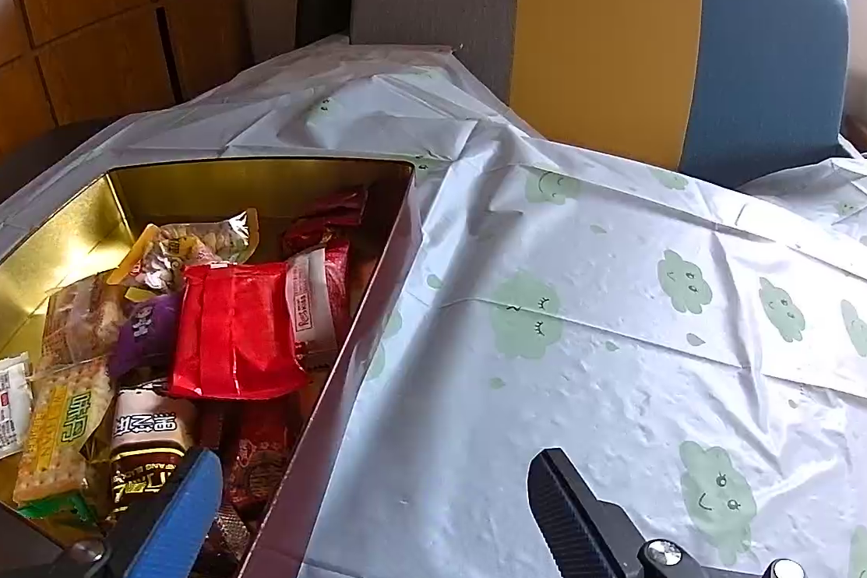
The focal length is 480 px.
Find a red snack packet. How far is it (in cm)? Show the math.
Pixel: (236, 343)
Edges: (178, 334), (291, 330)
Size in pixels = √((291 - 178)² + (334 - 330)²) = 113 px
Real size ≈ 5.2 cm
Distance from the camera = focal length × real size / size in pixels = 480 × 5.2 / 113 = 22.1 cm
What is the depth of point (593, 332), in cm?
25.4
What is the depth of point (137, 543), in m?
0.074
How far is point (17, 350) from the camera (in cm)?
27.5
